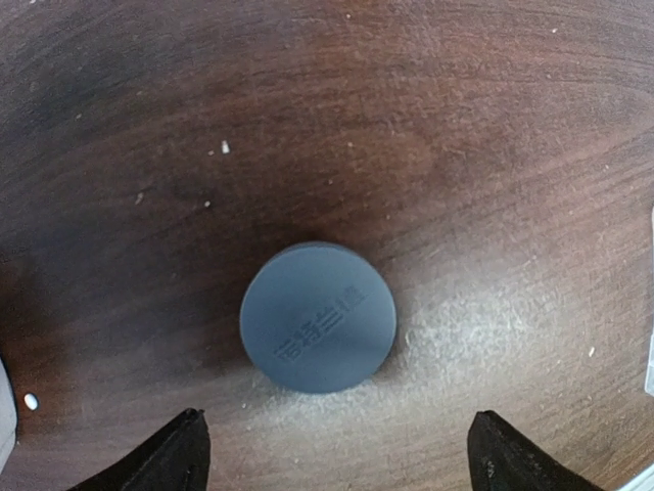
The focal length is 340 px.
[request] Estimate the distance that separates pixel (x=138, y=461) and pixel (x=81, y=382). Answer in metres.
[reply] ~0.095m
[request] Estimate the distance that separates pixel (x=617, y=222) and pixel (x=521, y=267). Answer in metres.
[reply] ~0.067m
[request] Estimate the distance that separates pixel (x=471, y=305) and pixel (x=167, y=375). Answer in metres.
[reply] ~0.129m
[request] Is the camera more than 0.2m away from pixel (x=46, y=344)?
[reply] no
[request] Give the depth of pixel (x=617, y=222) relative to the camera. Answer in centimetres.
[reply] ~13.2cm
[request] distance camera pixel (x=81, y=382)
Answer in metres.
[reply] ~0.124m
